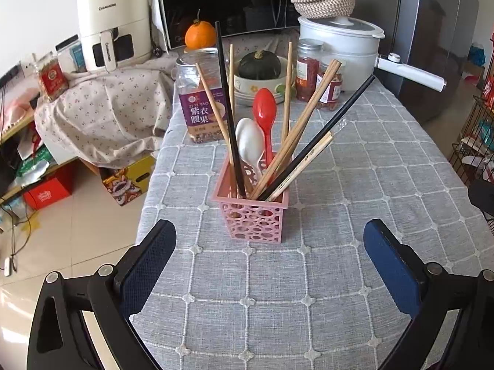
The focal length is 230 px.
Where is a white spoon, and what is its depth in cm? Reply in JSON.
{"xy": [250, 135], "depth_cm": 25.6}
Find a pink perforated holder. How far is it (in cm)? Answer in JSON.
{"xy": [256, 220], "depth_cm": 24.8}
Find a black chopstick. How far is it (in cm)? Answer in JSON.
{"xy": [240, 183], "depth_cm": 26.6}
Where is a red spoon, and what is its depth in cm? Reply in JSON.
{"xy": [264, 101], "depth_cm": 24.7}
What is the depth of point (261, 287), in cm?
24.2
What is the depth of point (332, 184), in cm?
36.1
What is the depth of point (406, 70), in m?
0.497
